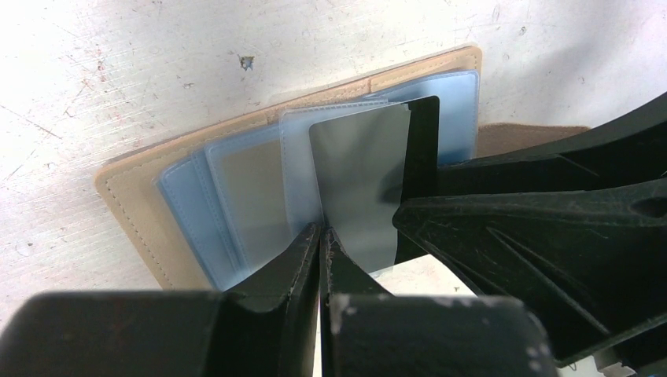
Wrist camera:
Input: gripper close to the grey credit card at (x=362, y=181): should it move right or left to line up?
[1] left [2] right
Output: [2]
Input: Going by the photo, to move the grey credit card at (x=362, y=181) to where the tan card holder at (x=134, y=204) is, would you go right or left?
[1] right [2] left
Output: [2]
